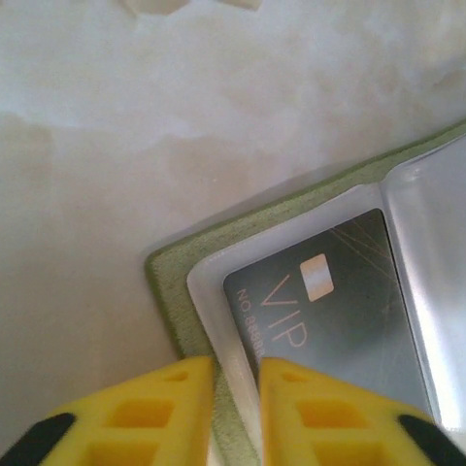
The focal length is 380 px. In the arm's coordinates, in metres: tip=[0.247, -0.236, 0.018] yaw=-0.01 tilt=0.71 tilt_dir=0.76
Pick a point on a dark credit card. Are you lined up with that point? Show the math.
Dark credit card: pixel (336, 291)
Spot straight below the gripper: (230, 372)
Gap right in the image ≈ 0.031 m
Gap up in the image ≈ 0.019 m
Image right, in the arm's axes = (cos(yaw), sin(yaw)) = (cos(-0.01), sin(-0.01)) = (1.000, -0.010)
Image up, in the arm's axes = (-sin(yaw), cos(yaw)) = (0.010, 1.000)
Move = gap right × image right + gap up × image up = 0.031 × (1.000, -0.010) + 0.019 × (0.010, 1.000) = (0.031, 0.019) m
Goal = tip + move = (0.247, -0.236) + (0.031, 0.019) = (0.278, -0.217) m
Length of the move = √(0.031² + 0.019²) = 0.036 m
Lined up (within 0.02 m)? 0.036 ≥ 0.02, so no
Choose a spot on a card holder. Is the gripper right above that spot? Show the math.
Card holder: pixel (164, 287)
Spot straight below the gripper: (230, 372)
Gap right in the image ≈ -0.016 m
Gap up in the image ≈ 0.022 m
Image right, in the arm's axes = (cos(yaw), sin(yaw)) = (cos(-0.01), sin(-0.01)) = (1.000, -0.010)
Image up, in the arm's axes = (-sin(yaw), cos(yaw)) = (0.010, 1.000)
Move = gap right × image right + gap up × image up = -0.016 × (1.000, -0.010) + 0.022 × (0.010, 1.000) = (-0.016, 0.022) m
Goal = tip + move = (0.247, -0.236) + (-0.016, 0.022) = (0.231, -0.214) m
Length of the move = √((-0.016)² + 0.022²) = 0.027 m
Lined up (within 0.02 m)? 0.027 ≥ 0.02, so no
